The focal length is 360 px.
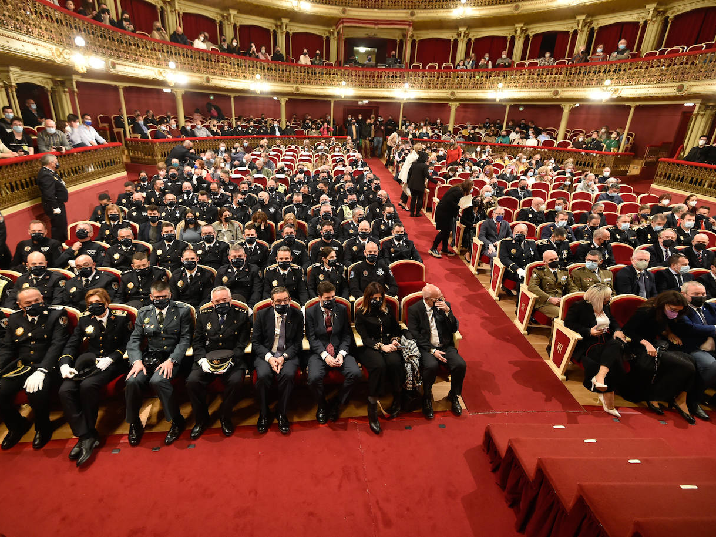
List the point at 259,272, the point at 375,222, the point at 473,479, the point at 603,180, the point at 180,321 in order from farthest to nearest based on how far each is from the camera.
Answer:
the point at 603,180 → the point at 375,222 → the point at 259,272 → the point at 180,321 → the point at 473,479

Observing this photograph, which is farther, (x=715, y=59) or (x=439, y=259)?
(x=715, y=59)

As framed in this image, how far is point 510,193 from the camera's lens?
8.20m

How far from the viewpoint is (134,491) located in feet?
8.51

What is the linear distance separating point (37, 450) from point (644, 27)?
20.8 m

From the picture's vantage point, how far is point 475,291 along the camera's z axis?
18.9ft

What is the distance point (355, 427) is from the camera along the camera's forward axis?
10.8ft

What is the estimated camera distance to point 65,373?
9.47ft

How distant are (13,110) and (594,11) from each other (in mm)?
20088

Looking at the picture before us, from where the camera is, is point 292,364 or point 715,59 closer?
point 292,364

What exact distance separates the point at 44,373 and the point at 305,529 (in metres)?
2.46

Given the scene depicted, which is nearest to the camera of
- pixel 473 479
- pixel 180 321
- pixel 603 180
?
pixel 473 479

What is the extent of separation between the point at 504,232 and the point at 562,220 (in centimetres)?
84

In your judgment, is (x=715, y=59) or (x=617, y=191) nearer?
(x=617, y=191)

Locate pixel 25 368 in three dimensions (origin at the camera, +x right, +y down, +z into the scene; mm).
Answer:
(-2836, 852, 2957)

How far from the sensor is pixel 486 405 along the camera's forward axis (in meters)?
3.62

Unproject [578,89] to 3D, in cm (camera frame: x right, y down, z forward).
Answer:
(808, -658, 1365)

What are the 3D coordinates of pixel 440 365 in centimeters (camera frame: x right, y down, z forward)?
(78, 93, 349)

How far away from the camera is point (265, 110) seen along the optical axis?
59.0ft

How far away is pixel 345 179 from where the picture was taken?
814 cm

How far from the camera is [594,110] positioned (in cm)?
1550

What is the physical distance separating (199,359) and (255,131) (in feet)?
44.5

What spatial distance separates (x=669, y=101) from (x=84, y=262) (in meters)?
16.3
